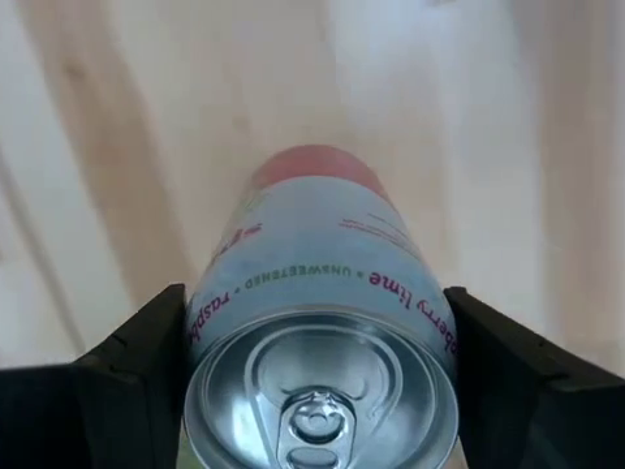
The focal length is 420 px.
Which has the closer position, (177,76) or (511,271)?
(177,76)

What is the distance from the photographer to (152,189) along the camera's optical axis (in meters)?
0.21

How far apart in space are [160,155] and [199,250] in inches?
2.06

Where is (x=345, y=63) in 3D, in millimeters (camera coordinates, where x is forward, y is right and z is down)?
(196, 15, -79)

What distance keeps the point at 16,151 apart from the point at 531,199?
0.850ft

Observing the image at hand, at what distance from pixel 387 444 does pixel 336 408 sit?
0.02m

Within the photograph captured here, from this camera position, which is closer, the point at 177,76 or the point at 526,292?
the point at 177,76

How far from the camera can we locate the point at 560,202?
0.727 feet

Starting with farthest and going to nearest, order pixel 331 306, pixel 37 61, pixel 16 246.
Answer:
1. pixel 16 246
2. pixel 37 61
3. pixel 331 306

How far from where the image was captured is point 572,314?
9.46 inches

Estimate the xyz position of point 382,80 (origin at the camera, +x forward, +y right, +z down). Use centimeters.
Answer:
(19.9, 3.2, -7.1)

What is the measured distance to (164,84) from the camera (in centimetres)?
19.4

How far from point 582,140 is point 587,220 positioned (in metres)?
0.04

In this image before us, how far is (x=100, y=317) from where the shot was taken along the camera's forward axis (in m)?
0.23

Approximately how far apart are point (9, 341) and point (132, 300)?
0.08 metres

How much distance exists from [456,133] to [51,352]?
250 mm

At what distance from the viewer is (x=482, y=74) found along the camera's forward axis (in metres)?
0.20

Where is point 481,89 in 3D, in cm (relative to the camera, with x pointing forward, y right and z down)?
(20.3, 7.8, -6.7)

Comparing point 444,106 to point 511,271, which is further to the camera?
point 511,271

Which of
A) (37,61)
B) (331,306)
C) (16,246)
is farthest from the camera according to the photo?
(16,246)

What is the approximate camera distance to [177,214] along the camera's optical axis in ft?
0.70

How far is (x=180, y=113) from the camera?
7.80 inches

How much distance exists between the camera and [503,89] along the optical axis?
0.668ft
